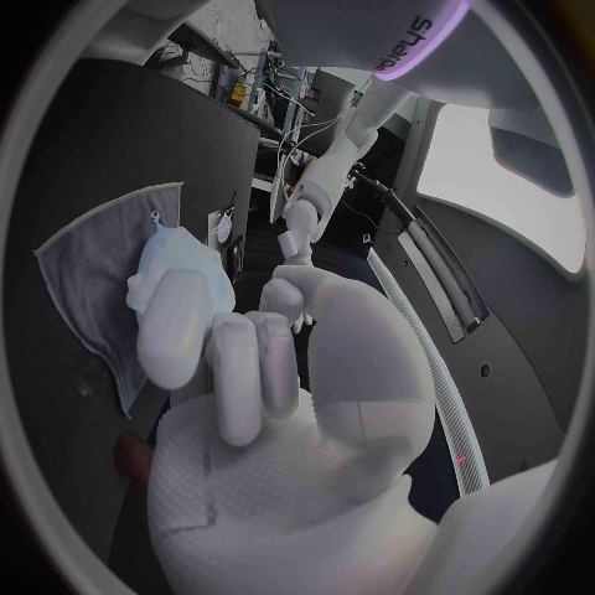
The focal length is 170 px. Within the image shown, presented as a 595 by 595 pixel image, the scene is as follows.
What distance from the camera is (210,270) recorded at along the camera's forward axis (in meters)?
0.261

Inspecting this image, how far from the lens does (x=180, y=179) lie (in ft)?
0.924

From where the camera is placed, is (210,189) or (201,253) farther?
(210,189)

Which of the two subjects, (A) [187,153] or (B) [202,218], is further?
(B) [202,218]

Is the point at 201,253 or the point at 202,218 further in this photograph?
the point at 202,218

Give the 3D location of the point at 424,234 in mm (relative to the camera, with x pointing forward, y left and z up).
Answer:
(445, -441, 166)

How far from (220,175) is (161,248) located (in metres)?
0.318

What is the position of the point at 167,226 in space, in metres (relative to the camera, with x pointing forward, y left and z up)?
(0.283, 0.264, 0.120)

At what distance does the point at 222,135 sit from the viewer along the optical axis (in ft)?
1.187

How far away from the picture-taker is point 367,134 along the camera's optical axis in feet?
1.194

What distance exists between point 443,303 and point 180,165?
74.1 cm

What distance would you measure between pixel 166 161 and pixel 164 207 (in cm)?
7.4

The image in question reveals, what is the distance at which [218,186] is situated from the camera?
0.441 m

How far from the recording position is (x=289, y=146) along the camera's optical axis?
685mm

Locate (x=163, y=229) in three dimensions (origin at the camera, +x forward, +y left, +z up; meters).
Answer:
(0.226, 0.222, 0.092)

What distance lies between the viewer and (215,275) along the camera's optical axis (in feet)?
0.879

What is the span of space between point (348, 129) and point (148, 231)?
53.1 cm

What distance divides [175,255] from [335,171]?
0.406 m

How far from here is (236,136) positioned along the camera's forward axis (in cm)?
42.9

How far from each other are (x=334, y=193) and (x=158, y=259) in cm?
40.9

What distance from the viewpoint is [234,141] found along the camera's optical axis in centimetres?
43.3
